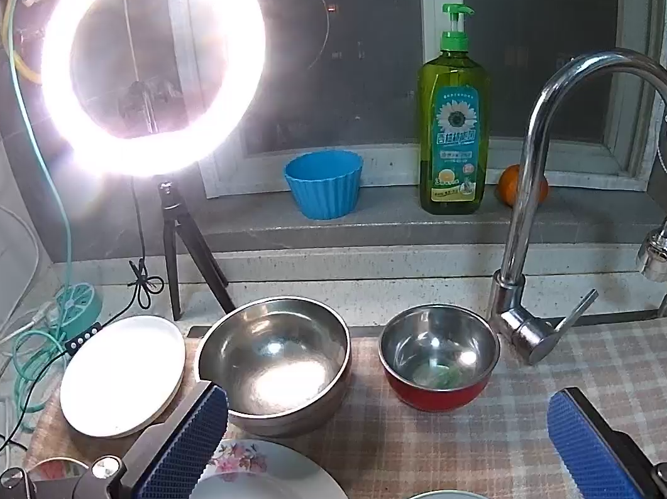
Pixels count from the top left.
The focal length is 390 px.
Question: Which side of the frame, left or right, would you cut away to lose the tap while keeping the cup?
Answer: Right

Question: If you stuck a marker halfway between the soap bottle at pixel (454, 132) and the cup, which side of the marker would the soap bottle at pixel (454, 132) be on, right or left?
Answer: Right

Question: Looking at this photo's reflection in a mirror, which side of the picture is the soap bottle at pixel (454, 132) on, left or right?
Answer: Left

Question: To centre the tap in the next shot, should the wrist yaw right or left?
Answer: Right

